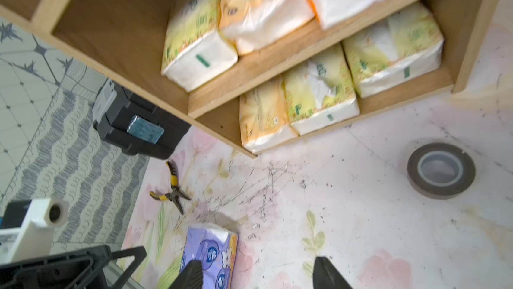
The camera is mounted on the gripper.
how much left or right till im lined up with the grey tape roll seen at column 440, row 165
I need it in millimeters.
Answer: 204 millimeters to the right
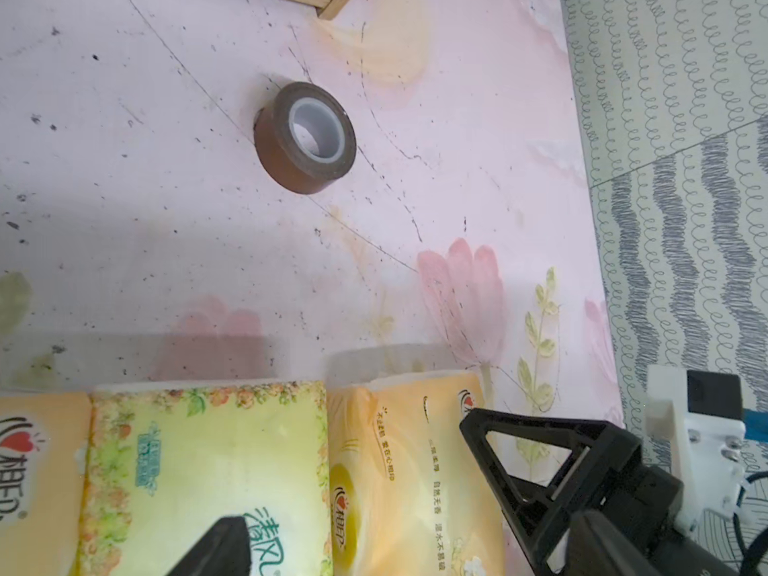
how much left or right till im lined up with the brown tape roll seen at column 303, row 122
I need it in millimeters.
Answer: 62 millimeters to the left
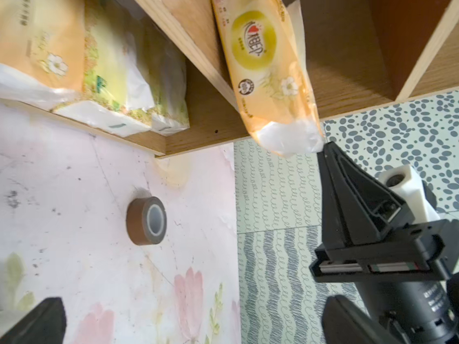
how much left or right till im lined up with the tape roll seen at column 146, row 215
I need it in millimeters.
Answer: 59 millimeters to the left
